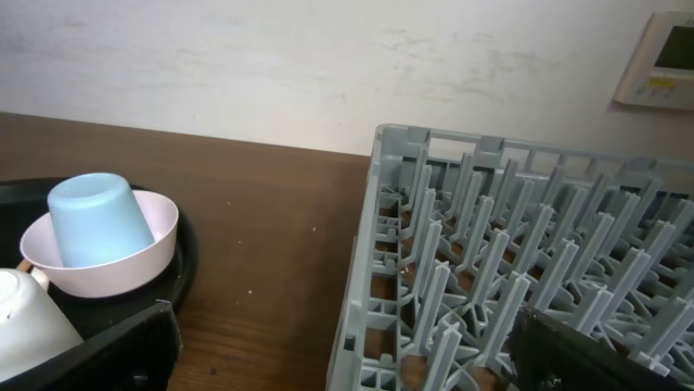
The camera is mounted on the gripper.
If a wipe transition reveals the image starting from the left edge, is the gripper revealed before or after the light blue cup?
after

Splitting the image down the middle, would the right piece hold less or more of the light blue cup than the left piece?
less

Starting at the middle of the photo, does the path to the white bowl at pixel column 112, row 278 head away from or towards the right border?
away from

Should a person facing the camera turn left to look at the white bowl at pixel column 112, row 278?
no

